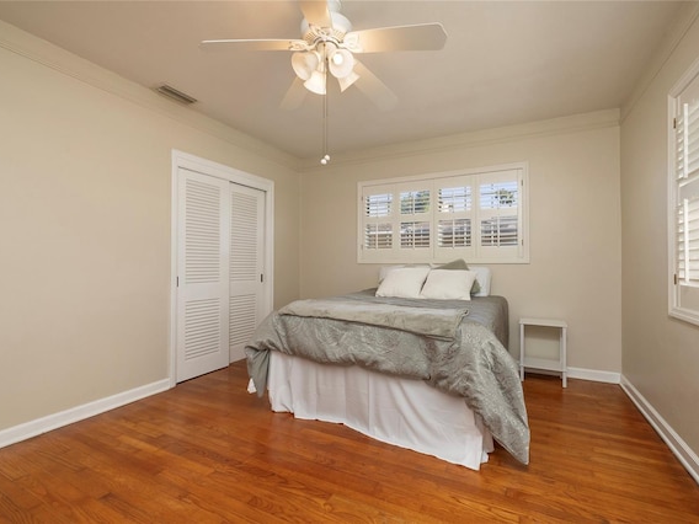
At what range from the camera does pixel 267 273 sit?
13.5 ft

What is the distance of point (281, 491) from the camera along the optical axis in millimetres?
1593

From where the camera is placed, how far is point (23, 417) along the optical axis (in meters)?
2.17

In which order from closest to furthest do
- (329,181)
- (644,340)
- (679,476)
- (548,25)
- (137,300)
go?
1. (679,476)
2. (548,25)
3. (644,340)
4. (137,300)
5. (329,181)

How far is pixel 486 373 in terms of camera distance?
167 cm

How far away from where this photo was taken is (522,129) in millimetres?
3286

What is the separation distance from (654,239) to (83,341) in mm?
4124

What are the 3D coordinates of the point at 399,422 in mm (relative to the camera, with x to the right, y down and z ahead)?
(312, 988, 1992)

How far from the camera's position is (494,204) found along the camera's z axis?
3442mm

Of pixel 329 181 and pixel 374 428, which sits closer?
pixel 374 428

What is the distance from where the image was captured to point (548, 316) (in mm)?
3194

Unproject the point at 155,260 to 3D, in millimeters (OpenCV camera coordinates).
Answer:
(-1676, -16, 2927)

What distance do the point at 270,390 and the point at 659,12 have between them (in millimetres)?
3443

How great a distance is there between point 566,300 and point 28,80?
181 inches

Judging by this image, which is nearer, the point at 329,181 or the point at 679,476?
the point at 679,476

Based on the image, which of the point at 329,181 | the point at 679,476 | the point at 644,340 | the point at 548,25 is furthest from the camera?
the point at 329,181

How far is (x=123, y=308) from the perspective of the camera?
8.88 feet

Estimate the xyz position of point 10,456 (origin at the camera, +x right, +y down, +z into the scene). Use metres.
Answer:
(-1.93, 1.12, 1.97)

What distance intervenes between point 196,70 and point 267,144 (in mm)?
1545

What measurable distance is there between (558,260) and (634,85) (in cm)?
156

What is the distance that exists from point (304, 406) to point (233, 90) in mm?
2622

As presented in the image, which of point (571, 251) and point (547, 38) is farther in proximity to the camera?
point (571, 251)

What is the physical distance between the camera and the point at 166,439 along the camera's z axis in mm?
2105
